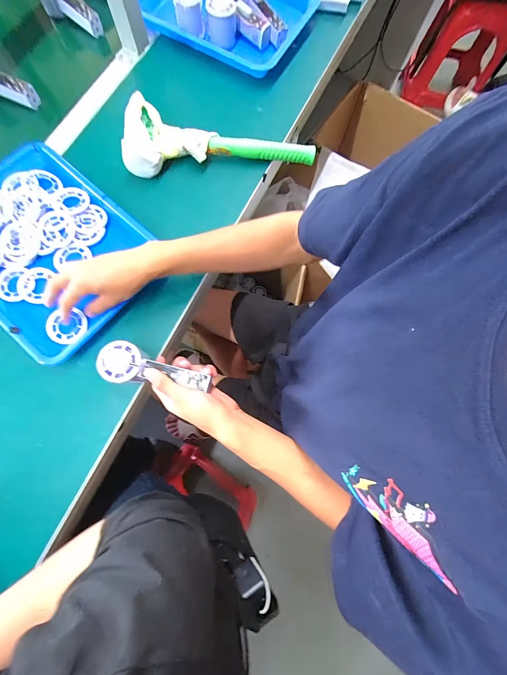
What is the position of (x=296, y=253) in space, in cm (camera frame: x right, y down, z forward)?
(6.1, -12.1, 40.9)

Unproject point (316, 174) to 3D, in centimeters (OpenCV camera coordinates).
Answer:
(21.8, -56.2, 97.9)

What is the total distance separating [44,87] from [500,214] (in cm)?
118.5

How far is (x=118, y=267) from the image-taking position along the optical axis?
0.381m

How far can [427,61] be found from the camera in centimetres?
136.2

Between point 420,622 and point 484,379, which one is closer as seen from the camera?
point 484,379

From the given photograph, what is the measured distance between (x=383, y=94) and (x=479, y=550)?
144.0 centimetres

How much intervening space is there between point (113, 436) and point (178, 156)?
475 millimetres

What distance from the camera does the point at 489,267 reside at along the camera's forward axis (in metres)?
0.180

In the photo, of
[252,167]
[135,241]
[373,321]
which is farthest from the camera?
[252,167]

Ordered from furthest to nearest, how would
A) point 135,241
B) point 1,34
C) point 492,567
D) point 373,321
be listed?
point 1,34, point 135,241, point 373,321, point 492,567

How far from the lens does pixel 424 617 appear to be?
20.7 centimetres

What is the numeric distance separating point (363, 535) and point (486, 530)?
160mm

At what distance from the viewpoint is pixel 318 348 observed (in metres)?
0.376

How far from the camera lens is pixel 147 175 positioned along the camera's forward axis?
0.501 metres

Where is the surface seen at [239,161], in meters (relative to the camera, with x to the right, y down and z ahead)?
(-0.026, -0.321, 0.516)

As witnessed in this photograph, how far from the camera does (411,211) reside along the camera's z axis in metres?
0.234

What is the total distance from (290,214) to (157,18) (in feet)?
1.793

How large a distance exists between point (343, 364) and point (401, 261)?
0.112 m

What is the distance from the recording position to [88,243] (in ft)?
1.536

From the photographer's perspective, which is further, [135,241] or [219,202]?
[219,202]

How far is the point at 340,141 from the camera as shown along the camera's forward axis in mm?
1198

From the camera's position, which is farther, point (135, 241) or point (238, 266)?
point (135, 241)
